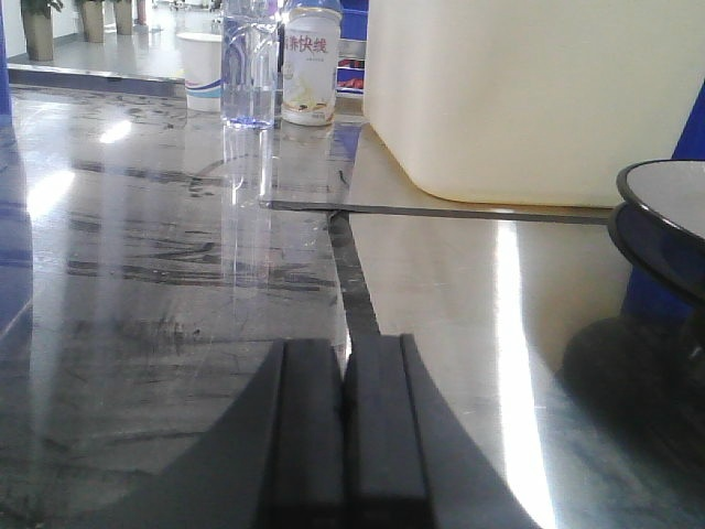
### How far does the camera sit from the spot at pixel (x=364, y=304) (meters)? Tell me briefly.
About 0.287 meters.

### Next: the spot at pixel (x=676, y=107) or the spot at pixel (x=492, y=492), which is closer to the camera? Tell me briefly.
The spot at pixel (x=492, y=492) is in front.

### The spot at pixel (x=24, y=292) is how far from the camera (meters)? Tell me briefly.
0.265 meters.

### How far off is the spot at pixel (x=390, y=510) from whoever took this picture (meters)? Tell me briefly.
It's about 0.070 meters away.

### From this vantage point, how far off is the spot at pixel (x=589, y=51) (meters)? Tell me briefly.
0.388 meters, roughly.

